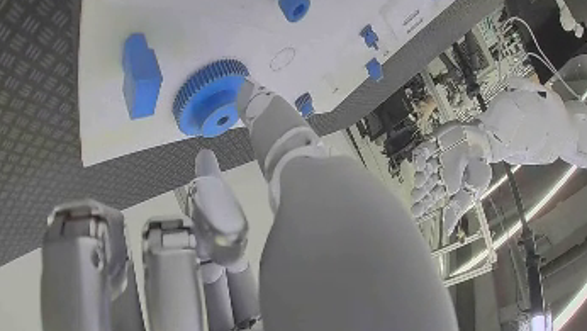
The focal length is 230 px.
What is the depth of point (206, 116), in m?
0.147
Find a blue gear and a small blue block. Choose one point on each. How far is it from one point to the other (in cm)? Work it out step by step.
Blue gear: pixel (206, 102), depth: about 14.4 cm
Small blue block: pixel (141, 72), depth: about 8.2 cm
Gap across the image: about 1.3 cm
Depth gap = 14.4 - 8.2 = 6.2 cm
Total distance = sqrt(gap across the image^2 + depth gap^2) = sqrt(1.3^2 + 6.2^2) = 6.3 cm
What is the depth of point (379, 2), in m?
0.173
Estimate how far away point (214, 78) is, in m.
0.134
